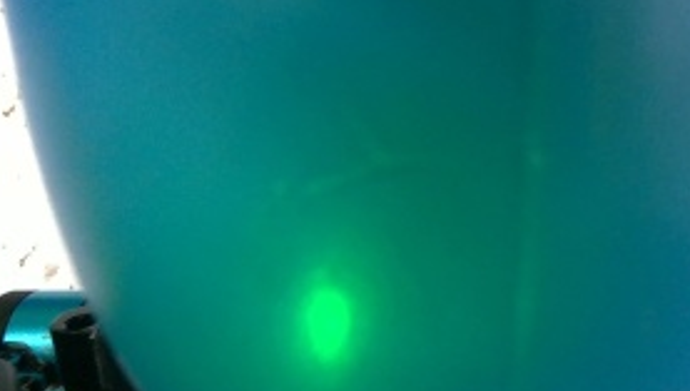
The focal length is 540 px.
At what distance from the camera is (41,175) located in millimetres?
201

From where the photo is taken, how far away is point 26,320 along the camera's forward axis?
76 millimetres

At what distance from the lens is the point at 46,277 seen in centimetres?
18.5

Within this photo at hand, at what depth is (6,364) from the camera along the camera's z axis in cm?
6.4

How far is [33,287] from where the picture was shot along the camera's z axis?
183 mm

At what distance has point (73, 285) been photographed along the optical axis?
0.18 m

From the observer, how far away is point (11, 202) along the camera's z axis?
19.6 cm

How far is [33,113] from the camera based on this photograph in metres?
0.21
